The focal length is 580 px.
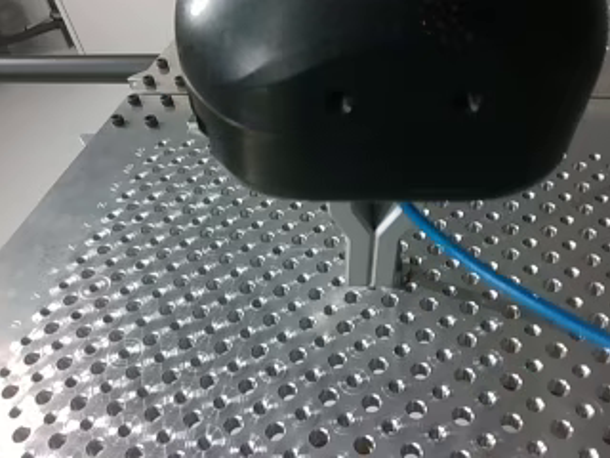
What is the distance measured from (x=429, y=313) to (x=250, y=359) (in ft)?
0.306

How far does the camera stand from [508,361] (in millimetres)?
264

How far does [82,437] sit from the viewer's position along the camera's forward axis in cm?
27.1

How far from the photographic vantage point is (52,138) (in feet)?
5.974

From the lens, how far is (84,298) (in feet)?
1.101

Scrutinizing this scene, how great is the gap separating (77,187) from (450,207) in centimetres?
25.8

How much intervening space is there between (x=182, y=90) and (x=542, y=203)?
0.307 m

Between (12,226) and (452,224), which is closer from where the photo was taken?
(452,224)

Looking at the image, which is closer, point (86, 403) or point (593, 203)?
point (86, 403)

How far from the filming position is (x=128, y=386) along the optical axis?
11.34 inches

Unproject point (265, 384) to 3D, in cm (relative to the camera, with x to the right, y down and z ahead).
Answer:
(-1.9, 7.5, 27.6)

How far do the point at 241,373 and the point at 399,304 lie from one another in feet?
0.288

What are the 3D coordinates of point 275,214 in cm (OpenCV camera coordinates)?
(-1.9, -0.9, 36.7)

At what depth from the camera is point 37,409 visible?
0.938 ft

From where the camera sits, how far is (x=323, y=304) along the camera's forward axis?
0.306 metres

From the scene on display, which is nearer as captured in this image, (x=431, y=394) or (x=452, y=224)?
(x=431, y=394)

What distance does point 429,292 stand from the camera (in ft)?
0.987
